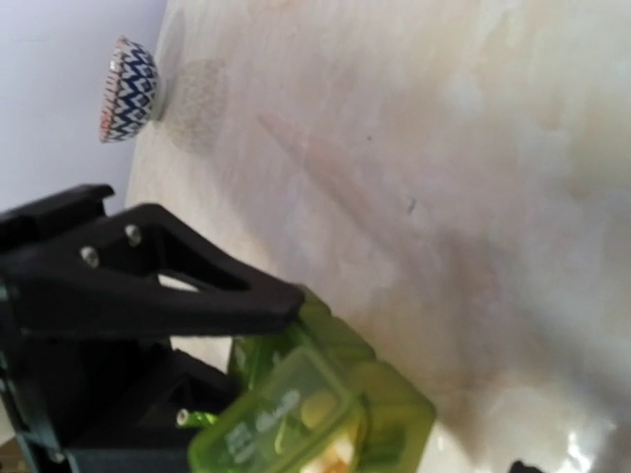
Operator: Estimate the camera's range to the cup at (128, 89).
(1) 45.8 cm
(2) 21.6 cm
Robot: (1)
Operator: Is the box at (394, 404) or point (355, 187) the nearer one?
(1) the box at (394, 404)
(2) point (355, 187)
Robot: (1)
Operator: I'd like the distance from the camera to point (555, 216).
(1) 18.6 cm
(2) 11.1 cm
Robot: (2)
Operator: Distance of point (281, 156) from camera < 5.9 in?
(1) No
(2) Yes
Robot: (1)
